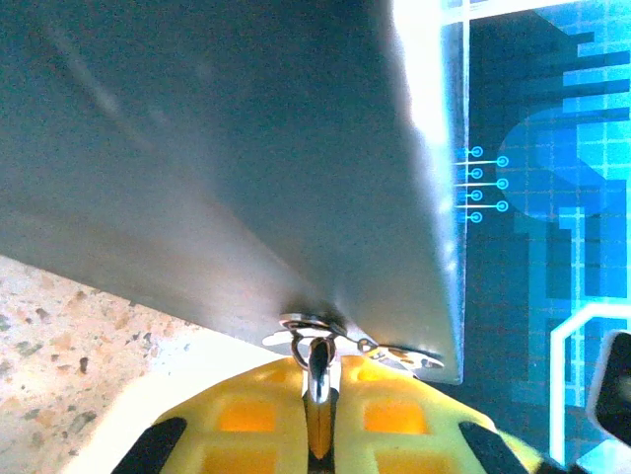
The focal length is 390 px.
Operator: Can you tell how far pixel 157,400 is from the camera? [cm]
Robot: Approx. 10.1 centimetres.
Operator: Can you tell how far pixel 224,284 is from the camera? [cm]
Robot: Approx. 7.7 centimetres.
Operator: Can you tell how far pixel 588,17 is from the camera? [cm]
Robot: Approx. 59.0 centimetres.
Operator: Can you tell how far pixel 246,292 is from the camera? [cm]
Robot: Approx. 8.0 centimetres.
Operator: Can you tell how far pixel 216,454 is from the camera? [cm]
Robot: Approx. 5.7 centimetres.
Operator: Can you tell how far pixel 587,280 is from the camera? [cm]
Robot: Approx. 57.0 centimetres.
